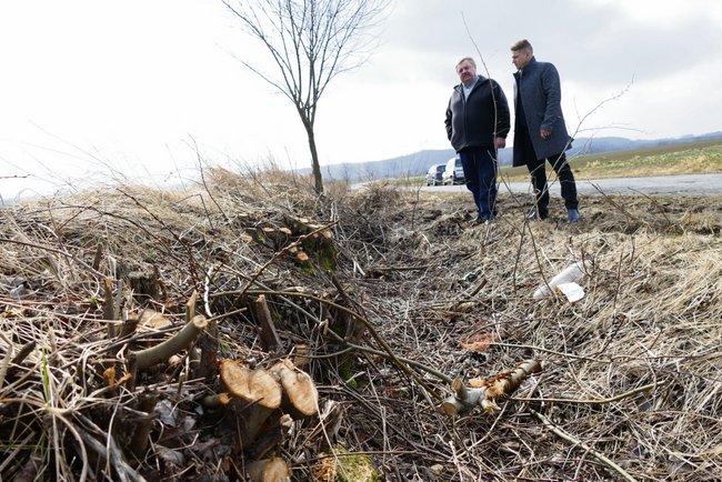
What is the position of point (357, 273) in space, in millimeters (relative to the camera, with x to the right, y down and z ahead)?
(-38, 318, 4156)

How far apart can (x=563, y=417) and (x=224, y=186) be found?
4.35 meters

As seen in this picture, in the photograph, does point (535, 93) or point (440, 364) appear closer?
point (440, 364)

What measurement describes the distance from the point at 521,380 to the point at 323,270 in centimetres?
200

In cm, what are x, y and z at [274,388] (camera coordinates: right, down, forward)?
(-26, 44, 127)

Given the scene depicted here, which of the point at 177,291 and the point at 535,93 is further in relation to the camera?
the point at 535,93

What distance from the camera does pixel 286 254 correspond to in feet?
11.4

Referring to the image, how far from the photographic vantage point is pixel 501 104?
16.6 feet

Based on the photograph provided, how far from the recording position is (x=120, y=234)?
2719mm

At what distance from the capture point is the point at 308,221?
4.18 meters

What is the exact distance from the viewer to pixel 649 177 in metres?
12.0

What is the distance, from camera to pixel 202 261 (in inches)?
109

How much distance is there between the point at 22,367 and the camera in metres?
1.12

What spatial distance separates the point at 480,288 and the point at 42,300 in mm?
2872

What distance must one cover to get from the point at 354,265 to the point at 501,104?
2.67 metres

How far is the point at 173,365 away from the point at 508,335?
2136mm

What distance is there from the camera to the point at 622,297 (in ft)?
8.80

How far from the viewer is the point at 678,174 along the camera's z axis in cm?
1127

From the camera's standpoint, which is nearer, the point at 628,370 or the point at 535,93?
the point at 628,370

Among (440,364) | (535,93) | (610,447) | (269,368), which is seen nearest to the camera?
(269,368)

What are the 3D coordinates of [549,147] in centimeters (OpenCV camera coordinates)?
(199, -99, 453)

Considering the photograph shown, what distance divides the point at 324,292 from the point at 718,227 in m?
3.36

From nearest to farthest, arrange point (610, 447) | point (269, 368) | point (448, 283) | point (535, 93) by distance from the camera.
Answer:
point (269, 368) → point (610, 447) → point (448, 283) → point (535, 93)
